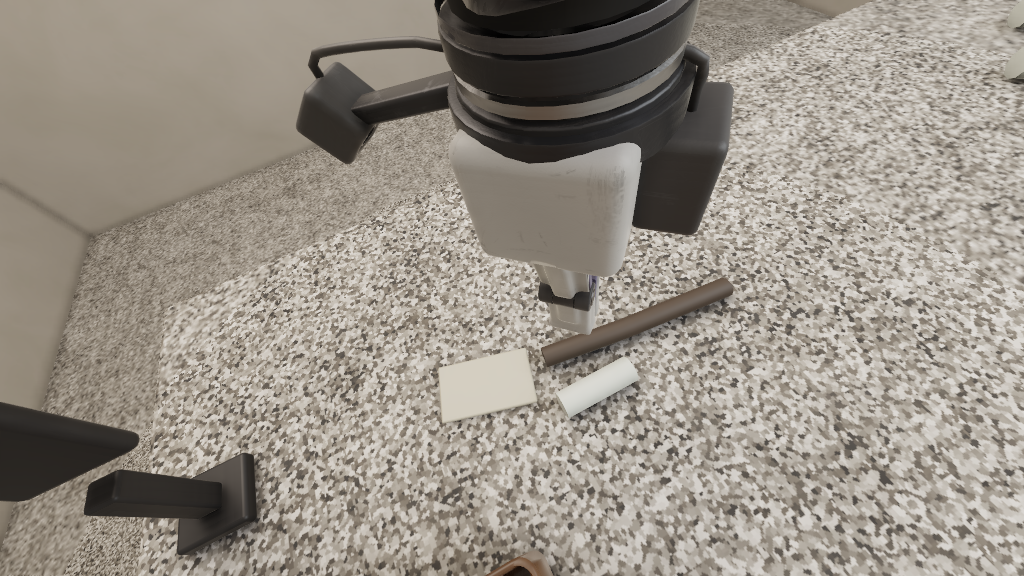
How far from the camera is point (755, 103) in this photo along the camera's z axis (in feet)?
1.719

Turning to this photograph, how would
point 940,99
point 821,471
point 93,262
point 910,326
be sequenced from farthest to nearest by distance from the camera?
1. point 93,262
2. point 940,99
3. point 910,326
4. point 821,471

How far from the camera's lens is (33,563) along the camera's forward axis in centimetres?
107.1

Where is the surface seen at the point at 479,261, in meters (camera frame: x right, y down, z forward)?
(-0.038, -0.031, 0.440)

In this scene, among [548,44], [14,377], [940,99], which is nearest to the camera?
[548,44]

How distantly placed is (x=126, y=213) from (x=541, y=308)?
8.231ft

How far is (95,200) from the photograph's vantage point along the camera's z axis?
1.784 m

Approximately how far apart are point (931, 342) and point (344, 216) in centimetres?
181.8

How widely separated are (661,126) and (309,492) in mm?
386

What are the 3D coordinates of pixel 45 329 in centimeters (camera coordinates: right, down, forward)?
(-187.5, 16.7, 149.4)

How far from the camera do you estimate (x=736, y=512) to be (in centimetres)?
27.6

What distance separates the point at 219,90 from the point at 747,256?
2214mm

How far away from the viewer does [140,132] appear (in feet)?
5.487

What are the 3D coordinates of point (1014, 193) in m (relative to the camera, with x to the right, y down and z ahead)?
(0.524, -0.099, 0.388)

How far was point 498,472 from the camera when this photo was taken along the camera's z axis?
313 millimetres

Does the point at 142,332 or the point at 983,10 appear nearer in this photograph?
the point at 983,10

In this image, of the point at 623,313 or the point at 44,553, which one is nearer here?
the point at 623,313

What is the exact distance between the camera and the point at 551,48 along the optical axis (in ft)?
0.242

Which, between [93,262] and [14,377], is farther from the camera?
[93,262]

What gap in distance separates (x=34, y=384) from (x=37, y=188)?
0.920 m

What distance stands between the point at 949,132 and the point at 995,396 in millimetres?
343

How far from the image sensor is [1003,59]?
501 millimetres

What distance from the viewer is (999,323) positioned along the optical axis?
0.321 m
